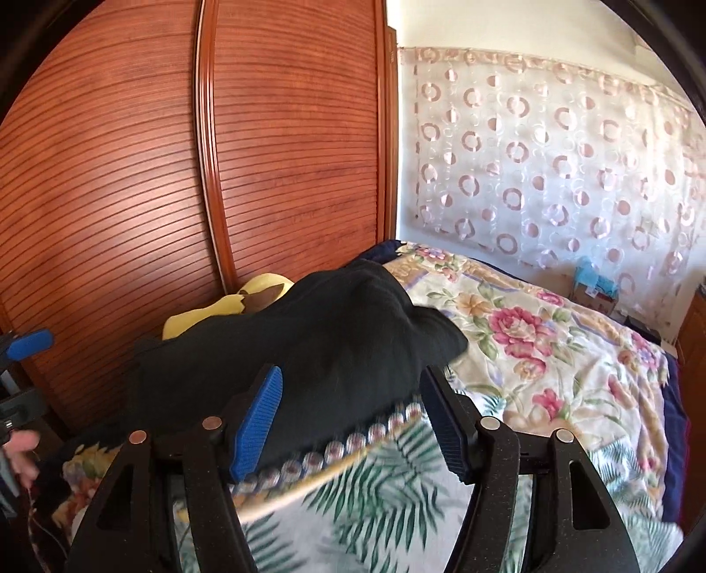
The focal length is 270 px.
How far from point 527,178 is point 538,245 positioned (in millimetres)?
402

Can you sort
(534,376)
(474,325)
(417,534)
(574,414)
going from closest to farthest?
(417,534) < (574,414) < (534,376) < (474,325)

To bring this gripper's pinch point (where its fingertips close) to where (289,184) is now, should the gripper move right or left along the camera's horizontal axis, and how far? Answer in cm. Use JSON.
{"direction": "left", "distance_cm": 19.8}

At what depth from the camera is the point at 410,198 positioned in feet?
5.942

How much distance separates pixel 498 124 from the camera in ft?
3.991

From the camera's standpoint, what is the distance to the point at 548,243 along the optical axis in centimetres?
129.5

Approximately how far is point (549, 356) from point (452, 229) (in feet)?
3.819

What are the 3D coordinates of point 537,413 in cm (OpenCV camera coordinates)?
(49.7, 29.7, 56.2)

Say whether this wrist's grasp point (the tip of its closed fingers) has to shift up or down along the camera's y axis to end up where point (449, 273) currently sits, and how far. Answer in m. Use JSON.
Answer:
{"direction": "up", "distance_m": 0.156}

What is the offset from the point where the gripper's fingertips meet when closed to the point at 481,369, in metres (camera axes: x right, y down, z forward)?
(0.370, 0.156, 0.569)

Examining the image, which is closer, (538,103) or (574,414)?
(574,414)

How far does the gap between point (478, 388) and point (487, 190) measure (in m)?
1.310

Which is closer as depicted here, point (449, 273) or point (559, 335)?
point (559, 335)

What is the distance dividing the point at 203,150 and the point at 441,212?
1.520 m

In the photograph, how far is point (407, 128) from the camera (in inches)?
63.35

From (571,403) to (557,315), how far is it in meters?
0.444

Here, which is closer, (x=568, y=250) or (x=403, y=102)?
(x=568, y=250)

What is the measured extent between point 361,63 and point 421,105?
33.01 inches

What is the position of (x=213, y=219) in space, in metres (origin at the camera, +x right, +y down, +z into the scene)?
(-0.378, -0.227, 0.678)

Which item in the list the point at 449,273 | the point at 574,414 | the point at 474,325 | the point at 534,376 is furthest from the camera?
the point at 449,273

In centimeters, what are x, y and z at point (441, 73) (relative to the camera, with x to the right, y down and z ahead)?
(60.0, -149.2, 127.8)

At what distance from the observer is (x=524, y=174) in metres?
1.245

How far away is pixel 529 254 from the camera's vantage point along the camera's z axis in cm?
139.8

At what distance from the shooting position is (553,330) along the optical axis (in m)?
0.827

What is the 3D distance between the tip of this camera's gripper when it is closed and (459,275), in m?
1.090

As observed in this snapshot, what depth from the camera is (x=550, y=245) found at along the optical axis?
4.236 feet

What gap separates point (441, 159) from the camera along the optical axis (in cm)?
155.5
